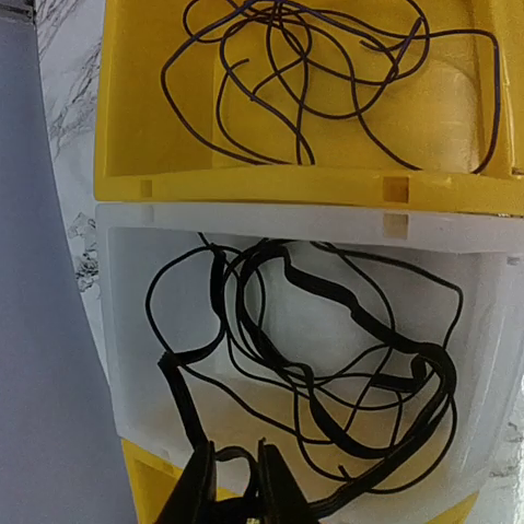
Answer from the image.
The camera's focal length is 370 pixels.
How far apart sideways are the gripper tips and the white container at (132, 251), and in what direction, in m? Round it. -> It's 0.04 metres to the left.
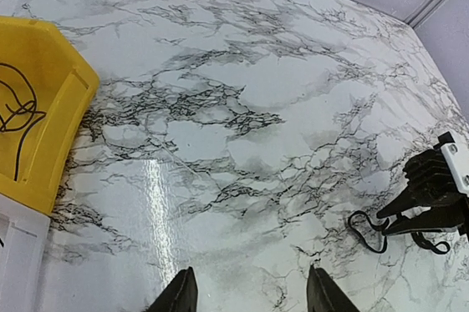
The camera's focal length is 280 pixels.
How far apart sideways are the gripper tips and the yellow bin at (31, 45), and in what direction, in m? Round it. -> It's 0.17 metres to the left.
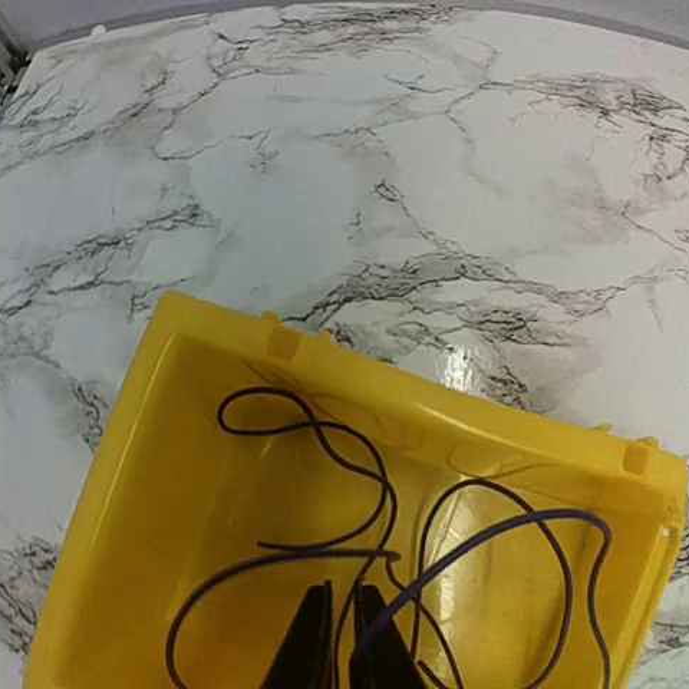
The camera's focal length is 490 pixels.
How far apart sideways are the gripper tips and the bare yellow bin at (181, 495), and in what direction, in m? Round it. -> It's 0.05 metres to the left.
